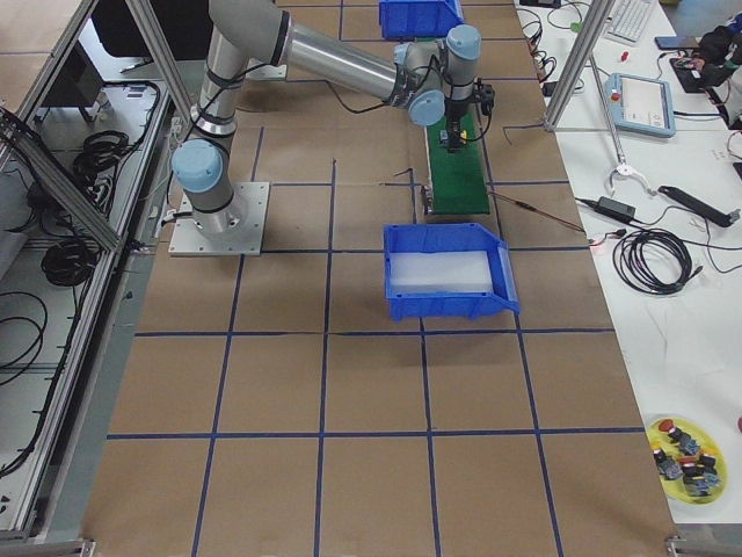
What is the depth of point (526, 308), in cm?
108.5
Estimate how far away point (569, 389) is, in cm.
98.7
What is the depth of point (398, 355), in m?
1.035
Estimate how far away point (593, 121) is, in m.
1.533
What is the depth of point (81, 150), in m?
2.270
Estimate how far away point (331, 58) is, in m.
0.801
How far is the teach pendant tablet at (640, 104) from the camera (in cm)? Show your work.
Opposite edges: (610, 104), (671, 104)
Actual size ≈ 22.0 cm
Size in the image = 671 - 610 = 61 px
Focal length ≈ 430 px
Distance from the camera = focal length · actual size / size in the image = 430 · 22.0 / 61 = 155.1 cm
